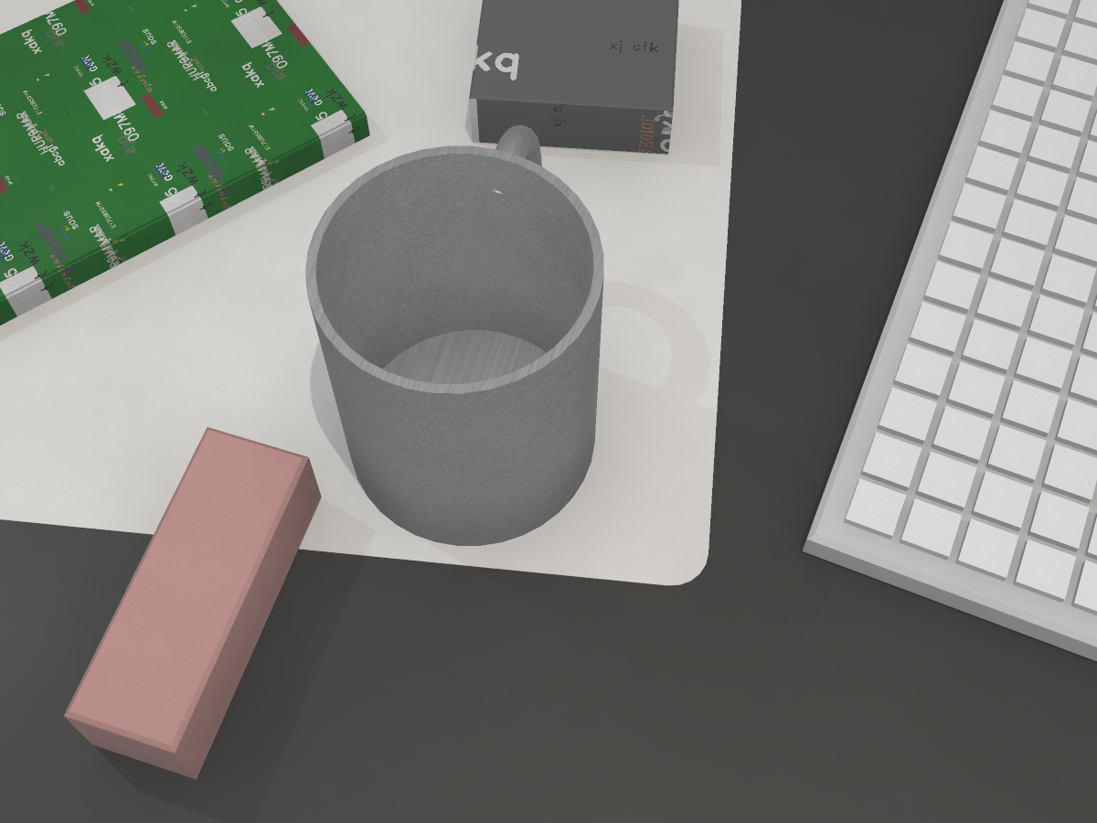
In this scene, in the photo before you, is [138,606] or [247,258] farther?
[247,258]

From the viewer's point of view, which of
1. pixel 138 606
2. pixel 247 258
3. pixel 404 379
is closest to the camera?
pixel 404 379

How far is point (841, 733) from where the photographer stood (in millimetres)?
466

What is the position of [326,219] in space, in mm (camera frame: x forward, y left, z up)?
(433, 65, 57)

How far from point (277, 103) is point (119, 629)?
225 millimetres

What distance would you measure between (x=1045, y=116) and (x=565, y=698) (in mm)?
291

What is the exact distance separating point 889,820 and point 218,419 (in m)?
0.263

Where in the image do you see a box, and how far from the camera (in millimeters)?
(577, 72), 561 millimeters

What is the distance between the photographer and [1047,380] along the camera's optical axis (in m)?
0.508

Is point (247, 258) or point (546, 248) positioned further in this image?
point (247, 258)

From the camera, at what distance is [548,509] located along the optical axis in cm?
49.3

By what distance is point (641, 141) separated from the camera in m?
0.570

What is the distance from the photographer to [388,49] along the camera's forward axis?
23.75 inches

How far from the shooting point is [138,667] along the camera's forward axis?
1.452 feet

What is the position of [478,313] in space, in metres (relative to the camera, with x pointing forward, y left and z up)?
(0.523, 0.025, 0.035)

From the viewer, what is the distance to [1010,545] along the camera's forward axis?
0.478 m

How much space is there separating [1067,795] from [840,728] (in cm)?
7.2

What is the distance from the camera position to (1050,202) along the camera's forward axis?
0.544 metres
